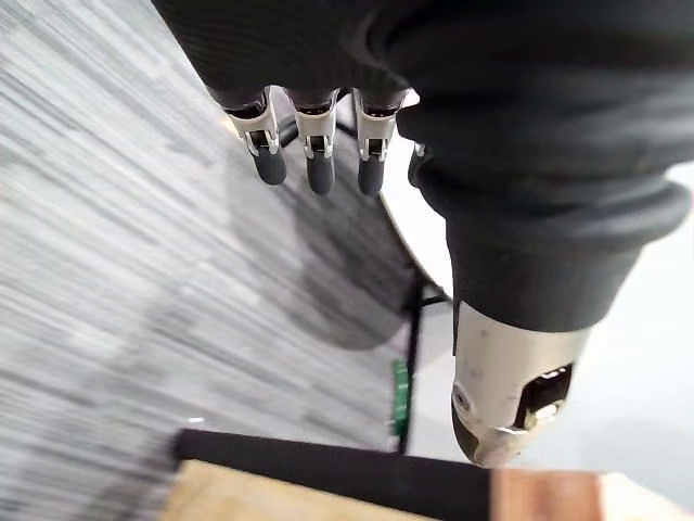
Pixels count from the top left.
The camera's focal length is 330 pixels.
Operator: How much more distant than the spot at column 33, row 405 is the spot at column 190, row 81? Reply in plain English.
Robot: Along the optical axis, the spot at column 190, row 81 is offset behind the spot at column 33, row 405 by 10.4 inches.
Operator: What's the depth to the spot at column 489, row 325? Reply in plain English.
Robot: The spot at column 489, row 325 appears at a camera distance of 2.9 inches.
Operator: Could you work out the distance between the spot at column 33, row 405 and the spot at column 474, row 427? Reply in plain English.
Robot: The actual distance between the spot at column 33, row 405 and the spot at column 474, row 427 is close to 25.5 inches.
Operator: What's the range from the camera to the spot at column 187, row 263? Reply in plain English.
Robot: Seen from the camera, the spot at column 187, row 263 lies at a depth of 26.5 inches.
Operator: How far off is the spot at column 99, row 121 from whoever took this picture? Reply in plain English.
Robot: The spot at column 99, row 121 appears at a camera distance of 24.1 inches.
Operator: Which is nearer to us in this shot, the spot at column 474, row 427 or the spot at column 330, row 41? Reply in plain English.
Robot: Of the spot at column 330, row 41 and the spot at column 474, row 427, the one nearer the lens is the spot at column 330, row 41.
Operator: Could you work out the distance between the spot at column 187, row 263 and the spot at column 330, row 41? Reply in plain English.
Robot: The distance separating the spot at column 187, row 263 and the spot at column 330, row 41 is roughly 27.4 inches.
